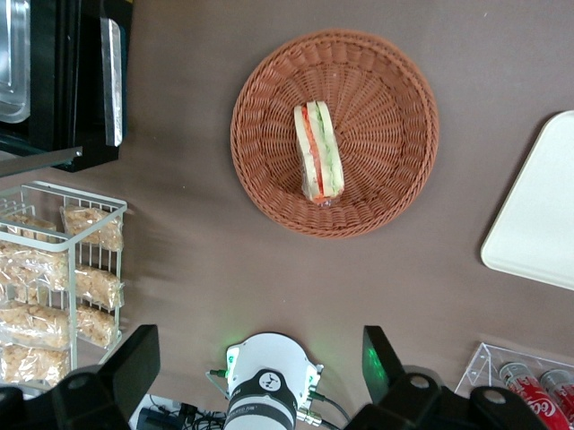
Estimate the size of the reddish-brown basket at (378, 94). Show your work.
Actual size: about 29.0 cm
Edges: (230, 133), (438, 133)
Size in the image = 438 - 230 = 208 px
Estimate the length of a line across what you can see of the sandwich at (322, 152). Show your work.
Actual size: about 5.2 cm
Edges: (300, 155), (338, 151)
Size in the image = sqrt((338 - 300)^2 + (155 - 151)^2) = 38 px
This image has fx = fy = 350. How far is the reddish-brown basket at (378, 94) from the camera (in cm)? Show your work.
Distance = focal length * actual size / size in the image = 350 * 29.0 / 208 = 48.8 cm
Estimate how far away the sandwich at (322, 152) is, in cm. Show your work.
Distance = focal length * actual size / size in the image = 350 * 5.2 / 38 = 47.9 cm
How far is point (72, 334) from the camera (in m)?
0.528
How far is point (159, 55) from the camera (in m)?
0.526
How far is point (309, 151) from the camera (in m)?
0.471
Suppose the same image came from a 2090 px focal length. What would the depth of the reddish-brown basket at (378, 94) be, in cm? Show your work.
Distance = focal length * actual size / size in the image = 2090 * 29.0 / 208 = 291.4 cm
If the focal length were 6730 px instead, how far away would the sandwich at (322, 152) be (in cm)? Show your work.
Distance = focal length * actual size / size in the image = 6730 * 5.2 / 38 = 920.9 cm
